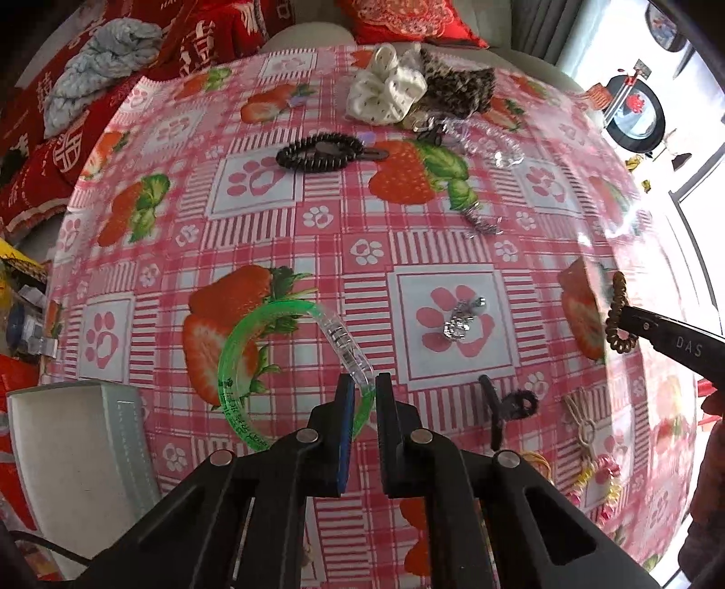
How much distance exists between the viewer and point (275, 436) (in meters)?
0.13

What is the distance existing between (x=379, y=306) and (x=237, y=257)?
9.5 cm

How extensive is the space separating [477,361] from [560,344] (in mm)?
69

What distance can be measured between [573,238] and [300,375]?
9.32 inches

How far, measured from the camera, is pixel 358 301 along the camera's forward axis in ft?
0.52

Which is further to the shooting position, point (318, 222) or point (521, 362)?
point (318, 222)

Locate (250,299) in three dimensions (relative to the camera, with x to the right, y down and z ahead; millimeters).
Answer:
(-68, -6, 155)

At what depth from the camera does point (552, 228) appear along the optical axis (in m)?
0.19

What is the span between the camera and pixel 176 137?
0.21m

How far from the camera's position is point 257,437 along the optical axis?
12.5 cm

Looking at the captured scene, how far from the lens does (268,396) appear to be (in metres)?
0.14

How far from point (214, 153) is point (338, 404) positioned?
0.785ft

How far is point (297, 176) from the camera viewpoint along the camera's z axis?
18.5 cm

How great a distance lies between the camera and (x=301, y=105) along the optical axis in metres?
0.22

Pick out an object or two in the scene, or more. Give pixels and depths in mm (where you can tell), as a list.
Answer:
- cream scrunchie [384, 90]: 186 mm
- leopard scrunchie [457, 86]: 196 mm
- black spiral hair tie [317, 152]
- strawberry tablecloth [317, 253]: 166 mm
- silver clip [482, 224]: 181 mm
- white box [68, 444]

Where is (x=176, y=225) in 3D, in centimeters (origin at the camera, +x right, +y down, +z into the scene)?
(-14.3, -6.4, 17.0)

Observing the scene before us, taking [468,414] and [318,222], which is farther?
[318,222]
